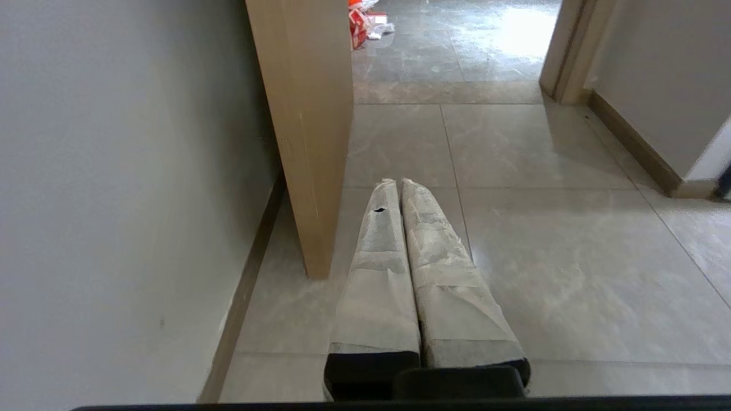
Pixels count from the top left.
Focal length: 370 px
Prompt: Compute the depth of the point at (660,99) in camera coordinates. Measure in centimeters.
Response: 126.3 cm

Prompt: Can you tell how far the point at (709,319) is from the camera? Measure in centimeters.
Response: 89.2 cm

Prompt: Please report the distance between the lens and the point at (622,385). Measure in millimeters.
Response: 783 mm

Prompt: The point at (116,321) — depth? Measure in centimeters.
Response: 49.8 cm

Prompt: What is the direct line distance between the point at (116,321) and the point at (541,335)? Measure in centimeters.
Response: 84.5 cm

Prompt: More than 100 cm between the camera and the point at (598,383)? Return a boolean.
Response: False

